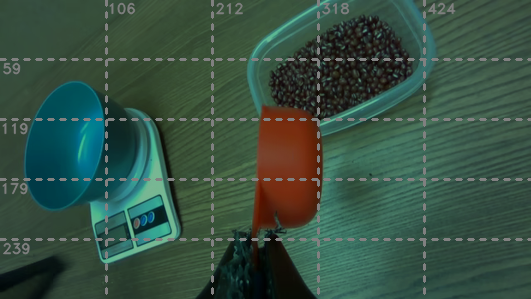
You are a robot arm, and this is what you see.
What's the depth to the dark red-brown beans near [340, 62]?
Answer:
It's roughly 263 millimetres from the lens.
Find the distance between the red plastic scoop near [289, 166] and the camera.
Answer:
It's about 96 millimetres away.
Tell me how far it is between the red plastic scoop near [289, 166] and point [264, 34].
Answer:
Estimated: 313 millimetres.
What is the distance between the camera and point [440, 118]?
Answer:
Its depth is about 260 millimetres.
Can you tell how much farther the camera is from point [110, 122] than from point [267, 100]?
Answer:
About 54 millimetres further away.
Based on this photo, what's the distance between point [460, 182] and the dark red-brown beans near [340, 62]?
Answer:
157 millimetres
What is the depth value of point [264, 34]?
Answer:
365 millimetres.
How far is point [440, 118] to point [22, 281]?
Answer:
roughly 435 millimetres
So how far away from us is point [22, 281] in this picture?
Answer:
It's about 259 millimetres away.
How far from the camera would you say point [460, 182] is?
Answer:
245 millimetres from the camera.
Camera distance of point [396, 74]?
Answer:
I'd estimate 248 millimetres.
